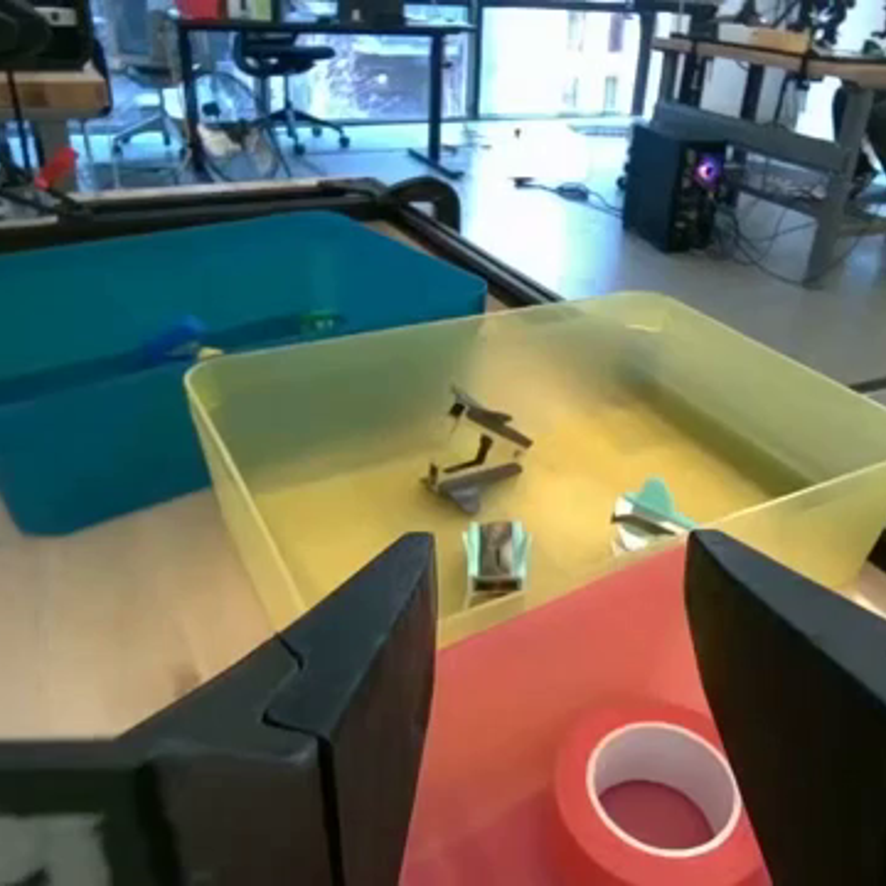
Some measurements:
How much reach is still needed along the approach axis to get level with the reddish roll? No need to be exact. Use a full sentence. Ignoring sideways offset, the reddish roll is ahead of the fingertips along the tool axis by 97 millimetres.
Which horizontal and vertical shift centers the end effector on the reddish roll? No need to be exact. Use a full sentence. The planar move that aligns the end effector with the reddish roll is 29 millimetres right and 112 millimetres down.
